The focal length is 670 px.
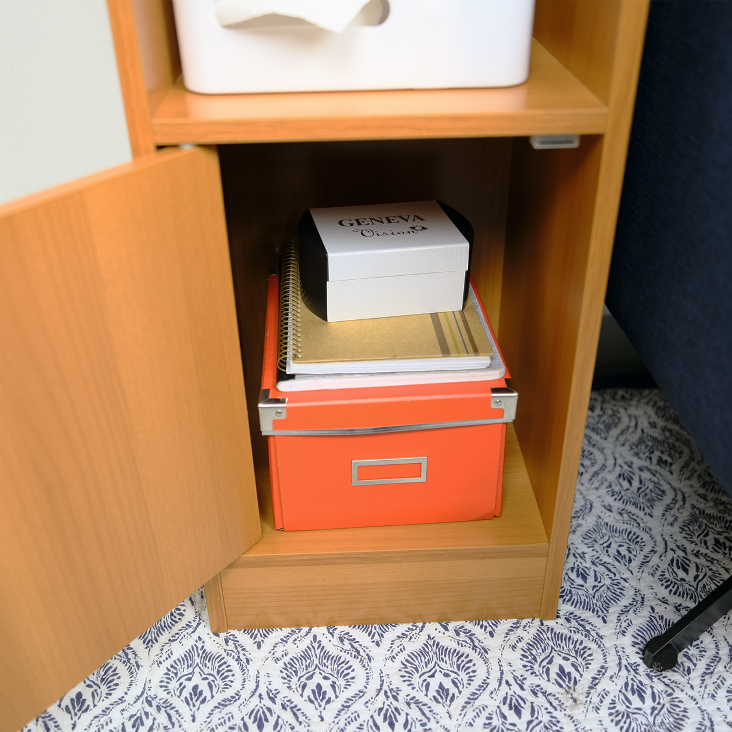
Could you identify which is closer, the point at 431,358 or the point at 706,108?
the point at 706,108

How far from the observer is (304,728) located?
0.65 metres

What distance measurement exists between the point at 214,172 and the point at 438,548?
1.43 feet

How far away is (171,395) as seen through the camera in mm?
548

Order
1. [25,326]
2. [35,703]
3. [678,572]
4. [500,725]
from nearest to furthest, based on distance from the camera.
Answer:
[25,326] < [35,703] < [500,725] < [678,572]

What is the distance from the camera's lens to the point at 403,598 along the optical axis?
739 mm

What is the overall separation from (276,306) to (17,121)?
473 millimetres

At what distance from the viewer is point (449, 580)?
73 cm

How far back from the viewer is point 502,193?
2.85ft

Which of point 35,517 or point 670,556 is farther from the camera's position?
point 670,556

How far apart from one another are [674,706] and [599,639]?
9cm

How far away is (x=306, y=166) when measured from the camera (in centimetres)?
83

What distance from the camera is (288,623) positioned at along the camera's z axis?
75 cm

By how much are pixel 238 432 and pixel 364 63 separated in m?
0.35

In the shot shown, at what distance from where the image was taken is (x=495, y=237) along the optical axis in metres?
0.90

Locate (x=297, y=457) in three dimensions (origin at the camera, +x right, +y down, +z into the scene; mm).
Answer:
(-70, 94, 690)

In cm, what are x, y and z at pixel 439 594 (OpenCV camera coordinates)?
(8, 25, 74)

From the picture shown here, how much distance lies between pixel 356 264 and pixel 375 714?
45 centimetres

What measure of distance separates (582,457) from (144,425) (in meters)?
0.68

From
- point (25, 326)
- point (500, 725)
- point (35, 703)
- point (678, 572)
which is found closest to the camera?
point (25, 326)

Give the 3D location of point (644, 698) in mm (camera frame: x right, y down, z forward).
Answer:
(279, 333, 670)

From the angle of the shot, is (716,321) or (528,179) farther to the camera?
(528,179)

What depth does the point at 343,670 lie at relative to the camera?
70 cm
